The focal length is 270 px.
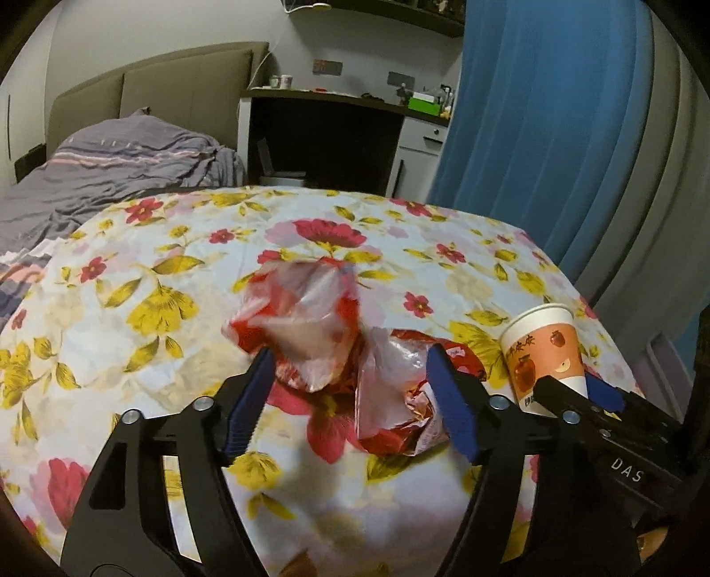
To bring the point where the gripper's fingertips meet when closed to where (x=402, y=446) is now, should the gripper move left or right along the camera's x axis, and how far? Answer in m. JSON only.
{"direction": "right", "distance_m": 0.025}

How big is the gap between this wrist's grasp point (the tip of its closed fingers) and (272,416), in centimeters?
6.7

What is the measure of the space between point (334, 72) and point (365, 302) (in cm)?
166.6

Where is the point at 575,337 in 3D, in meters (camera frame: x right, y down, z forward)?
(0.170, 0.041, 0.151)

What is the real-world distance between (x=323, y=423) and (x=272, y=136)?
57.56 inches

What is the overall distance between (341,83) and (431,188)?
2.946ft

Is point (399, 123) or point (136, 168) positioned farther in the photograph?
point (399, 123)

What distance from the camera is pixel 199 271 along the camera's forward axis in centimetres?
22.7

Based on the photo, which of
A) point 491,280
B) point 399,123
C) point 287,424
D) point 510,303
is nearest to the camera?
point 287,424

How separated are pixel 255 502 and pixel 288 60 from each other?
6.022ft

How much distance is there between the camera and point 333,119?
1182 mm

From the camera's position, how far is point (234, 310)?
7.91 inches

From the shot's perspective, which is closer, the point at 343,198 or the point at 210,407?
the point at 210,407

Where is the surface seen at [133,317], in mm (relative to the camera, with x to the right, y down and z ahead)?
(-181, 28, 169)

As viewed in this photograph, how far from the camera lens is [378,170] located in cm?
125.7

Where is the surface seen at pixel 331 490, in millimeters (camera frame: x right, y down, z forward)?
(-11, 112, 114)

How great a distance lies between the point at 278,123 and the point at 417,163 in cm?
74.6

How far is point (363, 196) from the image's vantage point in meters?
0.43

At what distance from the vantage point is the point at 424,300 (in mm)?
252

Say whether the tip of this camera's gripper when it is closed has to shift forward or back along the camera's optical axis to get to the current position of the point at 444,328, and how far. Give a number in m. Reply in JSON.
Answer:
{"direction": "forward", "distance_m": 0.097}

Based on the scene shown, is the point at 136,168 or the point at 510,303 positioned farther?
the point at 136,168

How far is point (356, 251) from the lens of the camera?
11.69 inches

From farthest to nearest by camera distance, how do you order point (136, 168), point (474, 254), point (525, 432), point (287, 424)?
point (136, 168) > point (474, 254) > point (287, 424) > point (525, 432)

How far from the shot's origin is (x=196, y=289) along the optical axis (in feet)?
0.69

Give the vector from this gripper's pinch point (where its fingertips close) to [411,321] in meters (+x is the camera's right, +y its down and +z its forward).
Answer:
(0.051, -0.002, 0.098)

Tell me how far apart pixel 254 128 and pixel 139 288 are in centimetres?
113.0

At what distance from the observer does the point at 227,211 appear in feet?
1.06
